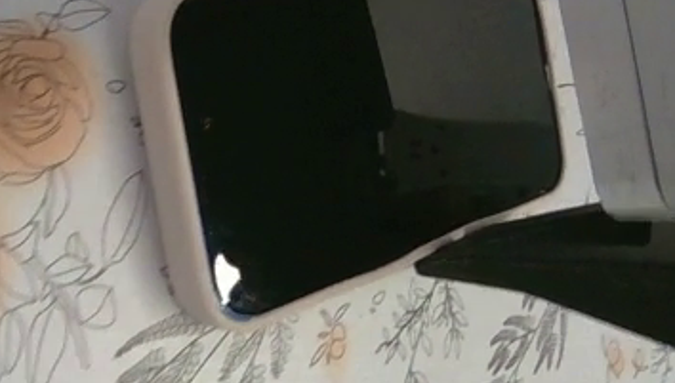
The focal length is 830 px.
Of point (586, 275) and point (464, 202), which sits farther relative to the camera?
point (464, 202)

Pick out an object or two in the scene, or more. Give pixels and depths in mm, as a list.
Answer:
- phone case (163,164): 166 mm

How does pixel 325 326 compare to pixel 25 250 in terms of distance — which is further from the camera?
pixel 325 326

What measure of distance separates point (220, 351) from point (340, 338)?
3.9cm

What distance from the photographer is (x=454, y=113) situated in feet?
0.76

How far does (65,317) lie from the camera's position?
155 mm

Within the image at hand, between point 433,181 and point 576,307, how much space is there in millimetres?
49

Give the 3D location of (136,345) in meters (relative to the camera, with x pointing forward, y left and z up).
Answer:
(0.167, 0.042, -0.032)

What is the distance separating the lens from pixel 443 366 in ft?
0.79

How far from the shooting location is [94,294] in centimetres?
16.0

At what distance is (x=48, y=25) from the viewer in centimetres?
15.5

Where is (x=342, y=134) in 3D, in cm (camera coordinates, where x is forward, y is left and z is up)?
(19.8, 0.0, 1.4)

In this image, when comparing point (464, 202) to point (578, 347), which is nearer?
point (464, 202)

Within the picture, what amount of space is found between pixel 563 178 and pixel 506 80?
0.142ft

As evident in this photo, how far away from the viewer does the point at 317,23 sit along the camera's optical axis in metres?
0.20

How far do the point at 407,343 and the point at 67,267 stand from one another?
106mm

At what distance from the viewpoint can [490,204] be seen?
24.3cm

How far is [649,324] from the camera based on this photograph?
187mm
